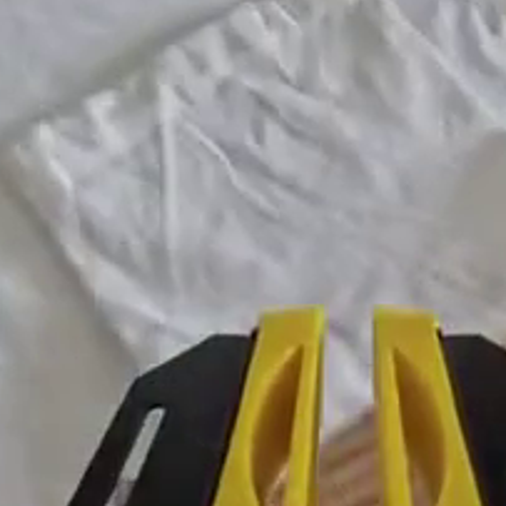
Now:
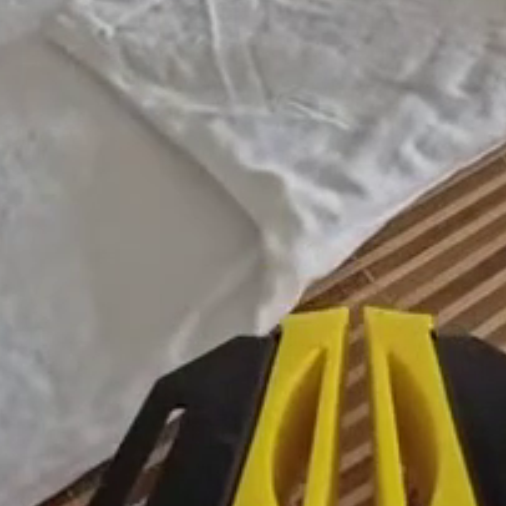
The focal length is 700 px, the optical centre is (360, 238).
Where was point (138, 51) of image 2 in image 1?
[94, 219]
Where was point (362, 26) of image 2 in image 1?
[306, 239]
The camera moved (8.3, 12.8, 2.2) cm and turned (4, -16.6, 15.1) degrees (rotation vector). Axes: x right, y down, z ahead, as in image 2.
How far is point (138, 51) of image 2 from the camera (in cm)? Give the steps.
In image 1: (94, 219)
Lens distortion: too large to triangulate
Estimated depth ≈ 33.5 cm
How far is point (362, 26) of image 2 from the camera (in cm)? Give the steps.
In image 1: (306, 239)
Lens distortion: too large to triangulate
Estimated depth ≈ 34.5 cm
